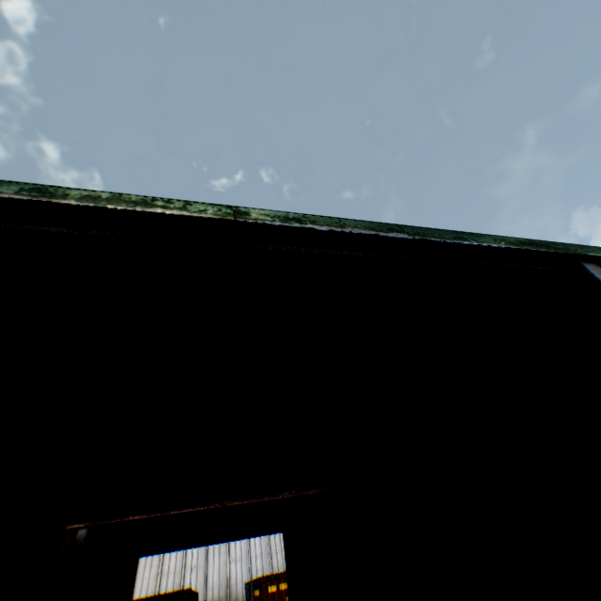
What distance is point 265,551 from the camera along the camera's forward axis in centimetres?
2148

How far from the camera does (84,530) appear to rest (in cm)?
288

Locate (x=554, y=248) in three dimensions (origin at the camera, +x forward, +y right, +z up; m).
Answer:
(1.08, 0.91, 0.19)

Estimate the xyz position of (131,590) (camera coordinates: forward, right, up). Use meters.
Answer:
(4.84, -2.71, -4.66)

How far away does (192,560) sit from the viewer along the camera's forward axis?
2041 cm

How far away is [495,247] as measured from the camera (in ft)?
3.30

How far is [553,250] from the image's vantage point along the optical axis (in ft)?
3.49

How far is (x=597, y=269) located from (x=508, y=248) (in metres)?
0.41

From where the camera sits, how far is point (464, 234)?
1.00 metres

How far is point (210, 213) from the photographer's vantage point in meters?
0.76

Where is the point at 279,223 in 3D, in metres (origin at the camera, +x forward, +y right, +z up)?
(0.80, -0.06, 0.21)

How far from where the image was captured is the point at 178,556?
20453mm

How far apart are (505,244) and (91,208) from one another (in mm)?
1214

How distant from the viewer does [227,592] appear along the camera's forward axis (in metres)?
19.4
